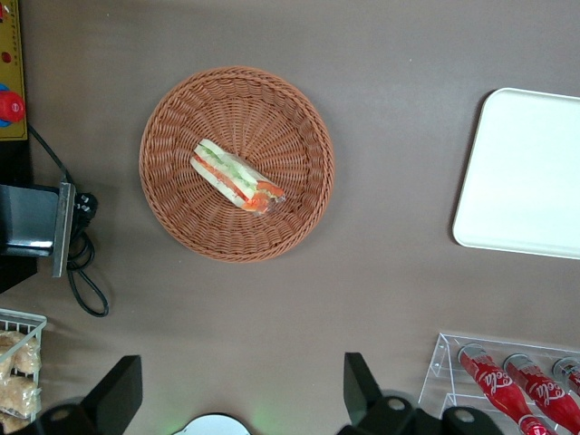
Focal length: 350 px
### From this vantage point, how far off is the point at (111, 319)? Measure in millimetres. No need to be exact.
646

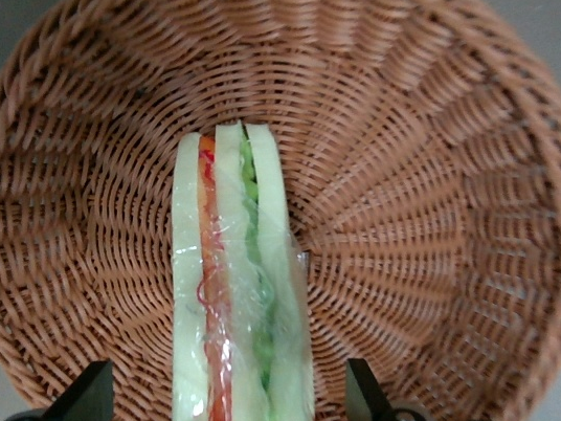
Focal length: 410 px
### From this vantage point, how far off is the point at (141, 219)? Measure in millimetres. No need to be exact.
228

